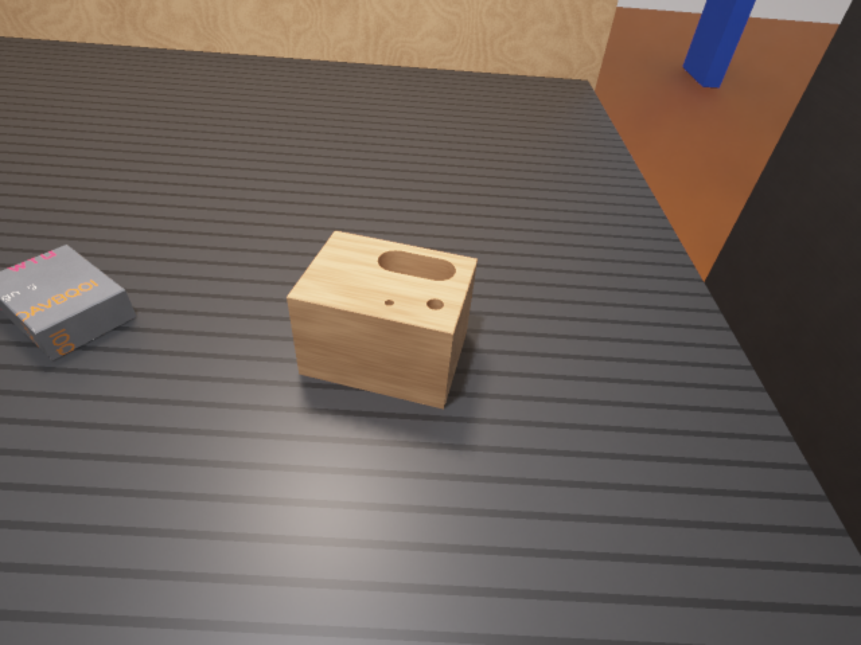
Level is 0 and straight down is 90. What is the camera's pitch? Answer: 43°
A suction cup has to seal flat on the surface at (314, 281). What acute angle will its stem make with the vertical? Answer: 0°
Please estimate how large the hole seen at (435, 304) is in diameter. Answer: 0.3 inches
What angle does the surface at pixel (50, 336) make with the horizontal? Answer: 90°
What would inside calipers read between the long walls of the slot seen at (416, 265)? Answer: 0.8 inches
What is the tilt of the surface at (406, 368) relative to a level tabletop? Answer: 90°
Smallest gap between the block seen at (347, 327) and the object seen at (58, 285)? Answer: 4.3 inches
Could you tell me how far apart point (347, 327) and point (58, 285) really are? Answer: 6.9 inches
